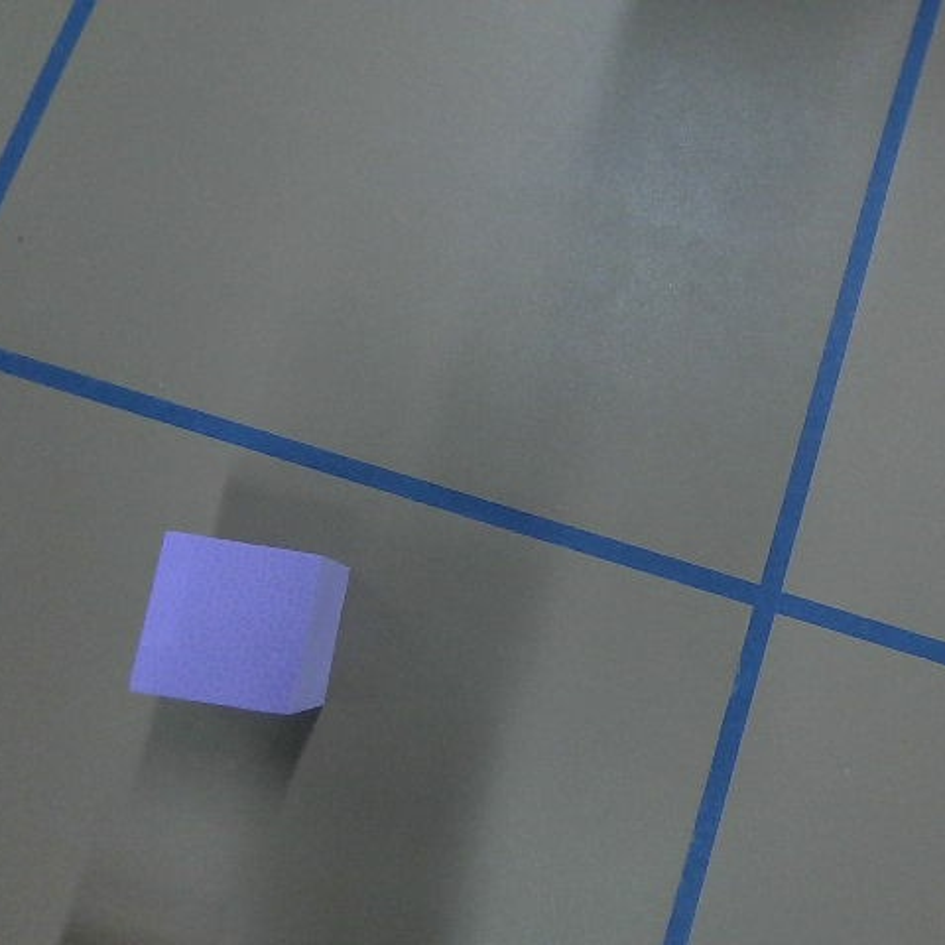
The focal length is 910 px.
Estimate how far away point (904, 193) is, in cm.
45.3
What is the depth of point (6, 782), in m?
0.389
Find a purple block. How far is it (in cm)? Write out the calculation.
Pixel: (241, 630)
Edges: (148, 610), (332, 640)
Span in pixels = sqrt((332 - 148)**2 + (640 - 610)**2) = 186 px
True span ~ 7.3 cm
Distance = focal length * true span / span in pixels = 910 * 7.3 / 186 = 35.7 cm
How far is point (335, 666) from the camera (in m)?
0.404
